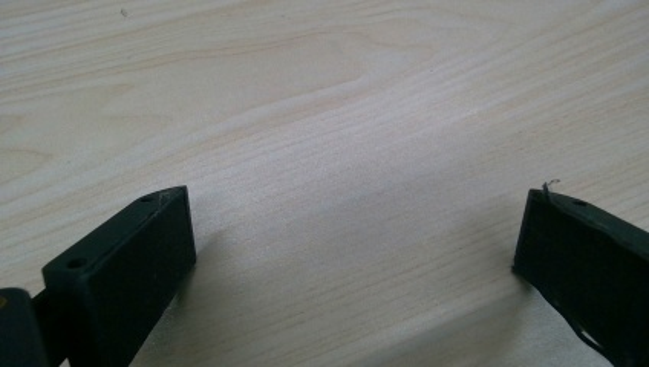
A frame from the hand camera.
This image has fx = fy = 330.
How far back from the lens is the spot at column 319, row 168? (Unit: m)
About 0.113 m from the camera.

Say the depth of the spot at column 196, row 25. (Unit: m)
It's about 0.146 m away.

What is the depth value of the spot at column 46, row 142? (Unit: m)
It's 0.119 m away.

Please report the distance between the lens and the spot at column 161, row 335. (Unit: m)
The depth is 0.092 m.

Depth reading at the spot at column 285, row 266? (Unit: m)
Roughly 0.099 m.

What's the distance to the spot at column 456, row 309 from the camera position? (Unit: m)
Somewhere near 0.094 m.

